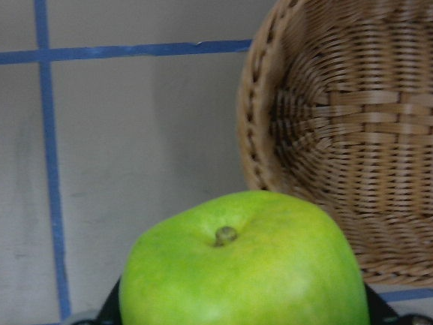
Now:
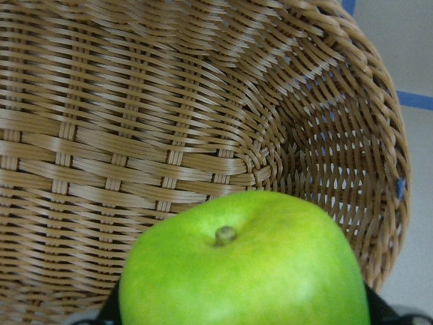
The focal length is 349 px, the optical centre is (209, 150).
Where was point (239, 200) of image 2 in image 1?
moved
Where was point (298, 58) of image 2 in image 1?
out of view
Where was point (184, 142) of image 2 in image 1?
out of view
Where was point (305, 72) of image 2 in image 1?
out of view
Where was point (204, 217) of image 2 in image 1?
moved
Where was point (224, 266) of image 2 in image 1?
moved
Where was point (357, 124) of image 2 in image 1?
out of view
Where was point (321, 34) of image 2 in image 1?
out of view
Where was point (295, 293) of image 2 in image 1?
moved
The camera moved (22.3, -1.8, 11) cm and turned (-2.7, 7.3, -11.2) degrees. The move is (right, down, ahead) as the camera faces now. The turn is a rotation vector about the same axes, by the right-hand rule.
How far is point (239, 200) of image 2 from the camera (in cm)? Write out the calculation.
In image 1: it moved, so can't triangulate
Depth by eye: about 15.5 cm
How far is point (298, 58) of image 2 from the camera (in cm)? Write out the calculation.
In image 1: out of view, so can't triangulate
Depth by eye: about 20.2 cm
